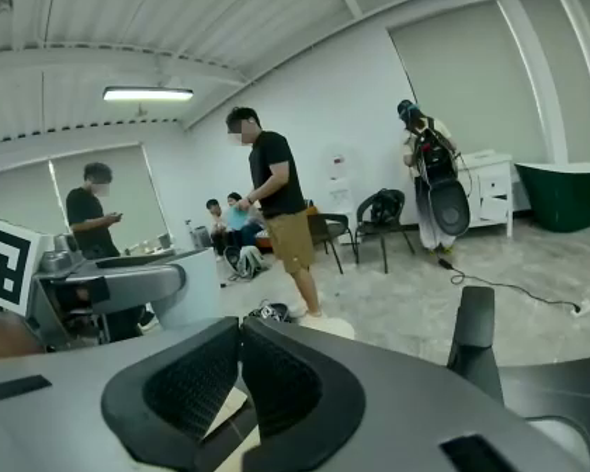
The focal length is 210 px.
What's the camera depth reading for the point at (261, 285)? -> around 2.31 m
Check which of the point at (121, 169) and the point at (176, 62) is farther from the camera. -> the point at (121, 169)
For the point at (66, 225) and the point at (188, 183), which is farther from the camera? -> the point at (188, 183)
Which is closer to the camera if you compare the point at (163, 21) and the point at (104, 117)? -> the point at (163, 21)
